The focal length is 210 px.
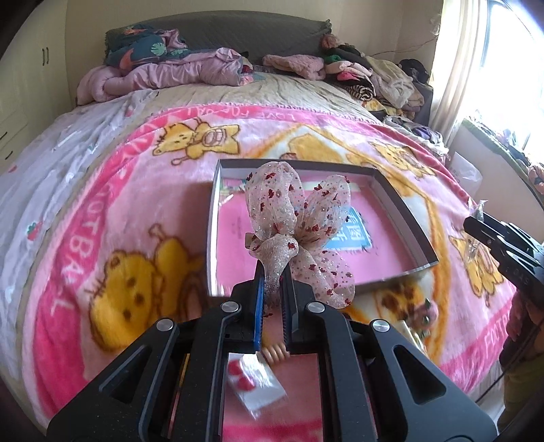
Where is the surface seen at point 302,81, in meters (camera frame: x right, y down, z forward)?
(0.214, -0.945, 1.233)

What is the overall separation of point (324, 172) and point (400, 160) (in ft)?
1.126

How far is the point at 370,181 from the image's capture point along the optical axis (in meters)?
0.384

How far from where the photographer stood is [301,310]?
7.9cm

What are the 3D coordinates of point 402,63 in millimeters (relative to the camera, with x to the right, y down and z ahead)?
(1274, -1502, 1329)

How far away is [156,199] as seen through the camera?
0.945 feet

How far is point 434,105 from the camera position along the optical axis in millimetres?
1203

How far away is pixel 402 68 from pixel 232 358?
2.330 metres

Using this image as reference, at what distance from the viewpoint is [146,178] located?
32.5 cm

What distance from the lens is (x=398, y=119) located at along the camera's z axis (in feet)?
4.319

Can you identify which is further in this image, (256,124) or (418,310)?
(256,124)

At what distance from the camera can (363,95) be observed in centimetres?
129.1

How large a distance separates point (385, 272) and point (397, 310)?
0.188ft

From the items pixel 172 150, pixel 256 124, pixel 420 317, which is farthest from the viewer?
pixel 256 124

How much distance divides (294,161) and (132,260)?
0.954ft

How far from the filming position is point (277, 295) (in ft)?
0.355

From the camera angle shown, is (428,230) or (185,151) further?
(185,151)

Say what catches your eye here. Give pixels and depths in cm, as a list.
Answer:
- sheer bow [299, 221]: 13.6 cm
